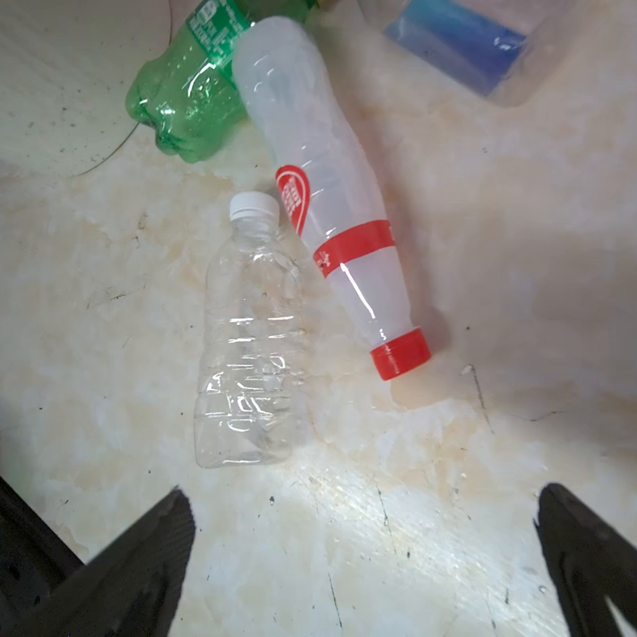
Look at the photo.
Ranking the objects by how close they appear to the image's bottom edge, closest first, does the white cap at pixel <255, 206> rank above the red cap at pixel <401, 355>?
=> no
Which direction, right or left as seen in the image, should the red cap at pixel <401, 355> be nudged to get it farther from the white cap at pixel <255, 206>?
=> right
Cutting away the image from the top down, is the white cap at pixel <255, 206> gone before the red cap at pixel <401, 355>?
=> yes
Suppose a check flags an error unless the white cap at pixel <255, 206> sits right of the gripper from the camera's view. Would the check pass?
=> no
